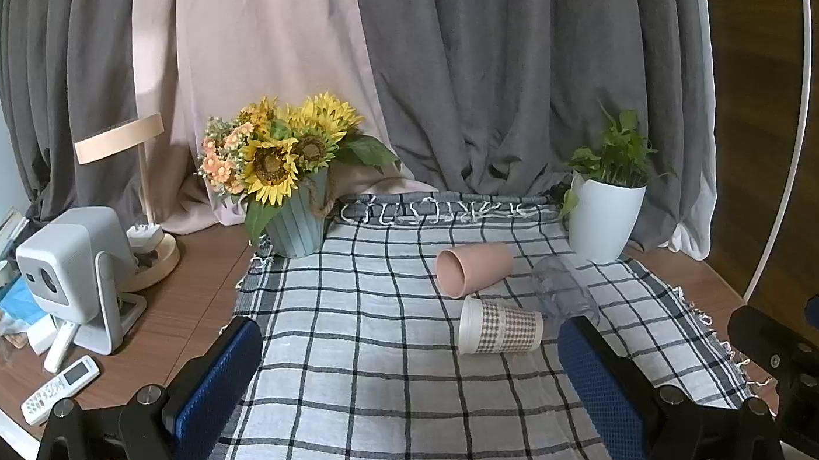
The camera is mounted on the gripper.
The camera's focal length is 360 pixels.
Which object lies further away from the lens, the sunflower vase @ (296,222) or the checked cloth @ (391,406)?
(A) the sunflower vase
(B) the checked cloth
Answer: (A) the sunflower vase
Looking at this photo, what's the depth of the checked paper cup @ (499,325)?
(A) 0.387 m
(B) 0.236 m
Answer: (A) 0.387 m
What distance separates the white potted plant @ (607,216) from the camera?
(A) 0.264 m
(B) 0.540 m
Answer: (B) 0.540 m
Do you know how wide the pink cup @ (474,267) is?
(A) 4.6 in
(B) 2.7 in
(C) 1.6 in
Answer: (B) 2.7 in
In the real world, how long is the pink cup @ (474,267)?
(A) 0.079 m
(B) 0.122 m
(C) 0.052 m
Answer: (B) 0.122 m
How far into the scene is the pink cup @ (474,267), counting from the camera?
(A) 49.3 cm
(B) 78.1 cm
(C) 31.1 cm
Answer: (A) 49.3 cm
